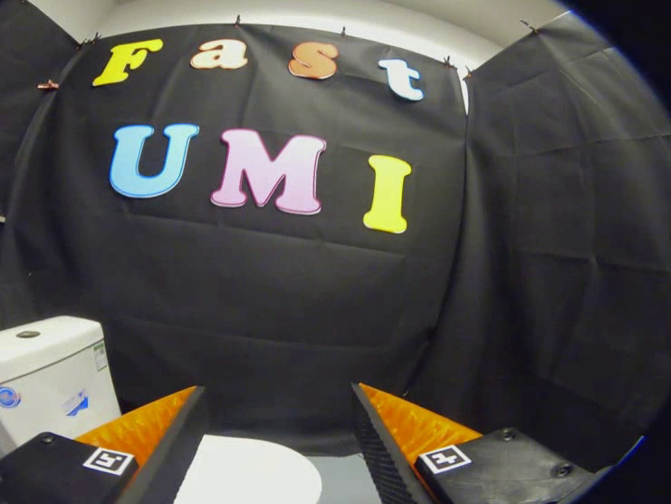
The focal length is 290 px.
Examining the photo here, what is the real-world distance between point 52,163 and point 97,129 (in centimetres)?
24.7

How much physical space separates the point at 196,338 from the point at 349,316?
527 millimetres

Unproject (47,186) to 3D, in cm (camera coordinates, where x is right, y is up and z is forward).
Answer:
(-105.5, 30.8, 65.3)

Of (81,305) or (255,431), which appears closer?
(81,305)

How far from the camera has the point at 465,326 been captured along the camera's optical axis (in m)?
0.94

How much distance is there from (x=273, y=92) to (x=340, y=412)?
4.652 feet

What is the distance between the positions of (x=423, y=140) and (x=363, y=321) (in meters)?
0.81

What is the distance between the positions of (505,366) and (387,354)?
1.480ft

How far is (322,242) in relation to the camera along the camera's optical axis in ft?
3.05

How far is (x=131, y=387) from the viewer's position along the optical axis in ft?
2.58

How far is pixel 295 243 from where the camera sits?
91.0cm

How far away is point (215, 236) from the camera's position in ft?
2.79

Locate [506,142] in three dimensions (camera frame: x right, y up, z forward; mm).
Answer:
(683, 474, 897)

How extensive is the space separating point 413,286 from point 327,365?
43.9cm

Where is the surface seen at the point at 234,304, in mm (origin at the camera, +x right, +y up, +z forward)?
(-315, -190, 873)

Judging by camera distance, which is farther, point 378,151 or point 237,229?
point 378,151

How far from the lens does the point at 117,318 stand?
0.78 metres

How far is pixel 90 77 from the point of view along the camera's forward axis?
0.66 metres

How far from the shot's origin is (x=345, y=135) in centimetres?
95.8

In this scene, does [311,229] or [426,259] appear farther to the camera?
[426,259]

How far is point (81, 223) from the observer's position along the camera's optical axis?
28.22 inches
